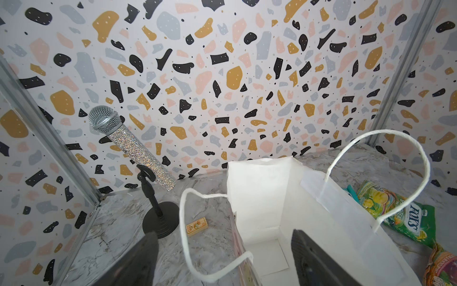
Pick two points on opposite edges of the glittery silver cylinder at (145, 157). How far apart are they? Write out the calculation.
True span ≈ 18.0 cm
Edges: (115, 130), (175, 185)
Apparent span = √((175 − 115)² + (185 − 130)²) = 81 px
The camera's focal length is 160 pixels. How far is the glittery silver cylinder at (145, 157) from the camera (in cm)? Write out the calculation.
Distance = focal length × true span ÷ apparent span = 160 × 18.0 ÷ 81 = 35.6 cm
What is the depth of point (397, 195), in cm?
46.3
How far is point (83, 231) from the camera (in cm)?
51.3
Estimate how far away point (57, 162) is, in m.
0.505
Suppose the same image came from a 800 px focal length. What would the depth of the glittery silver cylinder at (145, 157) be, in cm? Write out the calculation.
Distance = focal length × true span ÷ apparent span = 800 × 18.0 ÷ 81 = 177.8 cm
